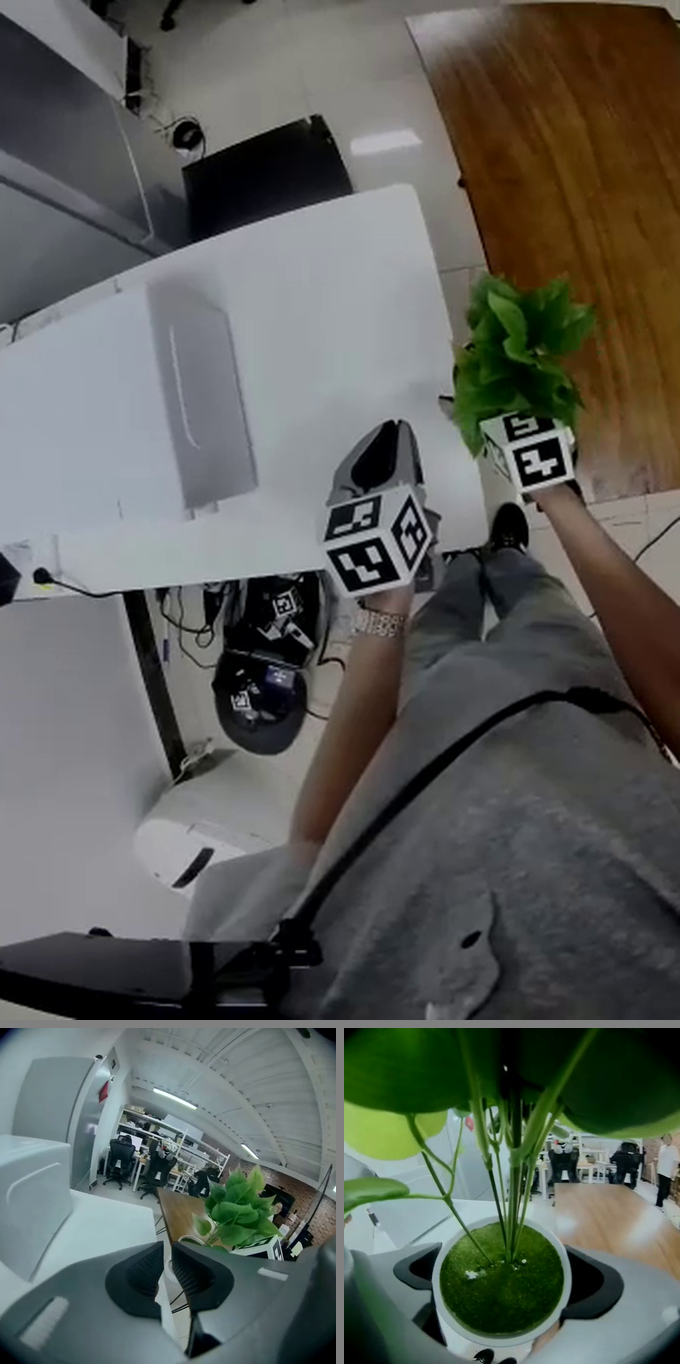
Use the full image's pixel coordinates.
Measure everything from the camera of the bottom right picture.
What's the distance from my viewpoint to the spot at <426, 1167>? Roughly 29.3 centimetres.
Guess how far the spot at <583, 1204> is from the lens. Roughly 41.2 centimetres.
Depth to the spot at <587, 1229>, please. Roughly 27.4 centimetres.
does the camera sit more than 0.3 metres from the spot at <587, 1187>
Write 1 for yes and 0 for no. 1
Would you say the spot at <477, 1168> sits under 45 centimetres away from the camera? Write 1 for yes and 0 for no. 0
